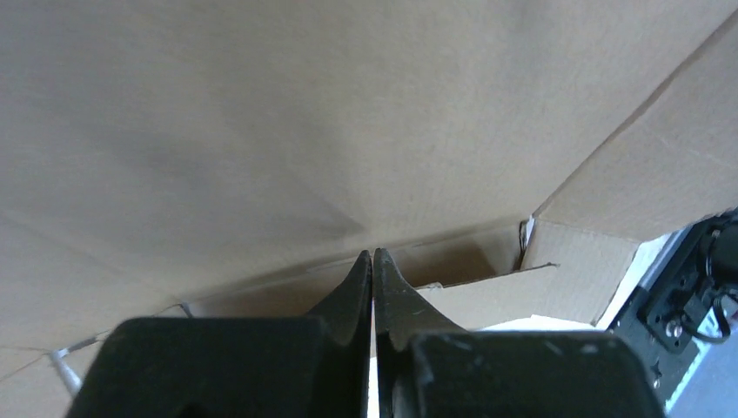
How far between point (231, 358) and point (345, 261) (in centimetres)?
14.5

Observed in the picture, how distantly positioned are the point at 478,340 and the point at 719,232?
1.362 ft

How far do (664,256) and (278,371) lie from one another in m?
0.396

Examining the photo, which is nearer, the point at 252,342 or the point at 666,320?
the point at 252,342

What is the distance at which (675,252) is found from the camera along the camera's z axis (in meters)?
0.331

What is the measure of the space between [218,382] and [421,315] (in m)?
0.058

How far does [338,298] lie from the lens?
0.314 ft

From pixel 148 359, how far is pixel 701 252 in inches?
16.90

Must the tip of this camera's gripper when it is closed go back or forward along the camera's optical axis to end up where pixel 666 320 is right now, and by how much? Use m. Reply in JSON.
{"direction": "forward", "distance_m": 0.180}

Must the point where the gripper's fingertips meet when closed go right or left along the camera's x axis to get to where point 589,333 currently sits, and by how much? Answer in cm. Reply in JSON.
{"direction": "right", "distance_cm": 1.9}

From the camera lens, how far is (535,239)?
0.228 meters

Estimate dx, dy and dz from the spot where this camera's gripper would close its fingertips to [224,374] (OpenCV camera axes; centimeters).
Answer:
(-1.3, -0.5, -11.8)

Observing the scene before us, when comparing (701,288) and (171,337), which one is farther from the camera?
(701,288)

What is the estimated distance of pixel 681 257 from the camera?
32.7 centimetres

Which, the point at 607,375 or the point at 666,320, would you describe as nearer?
the point at 607,375

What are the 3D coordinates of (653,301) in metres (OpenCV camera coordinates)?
(0.240, 0.080, 0.321)

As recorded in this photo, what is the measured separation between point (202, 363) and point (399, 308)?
2.36 inches

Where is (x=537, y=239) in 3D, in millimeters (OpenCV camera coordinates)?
(99, 18, 228)

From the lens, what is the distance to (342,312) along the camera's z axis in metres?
0.085

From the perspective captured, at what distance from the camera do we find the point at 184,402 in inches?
1.17

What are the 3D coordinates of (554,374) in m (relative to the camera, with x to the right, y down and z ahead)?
(0.015, 0.014, 0.031)

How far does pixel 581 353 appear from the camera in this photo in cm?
3.2

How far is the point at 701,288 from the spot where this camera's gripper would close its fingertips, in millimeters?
349

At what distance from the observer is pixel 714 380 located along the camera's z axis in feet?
1.231

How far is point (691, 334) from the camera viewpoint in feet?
1.113
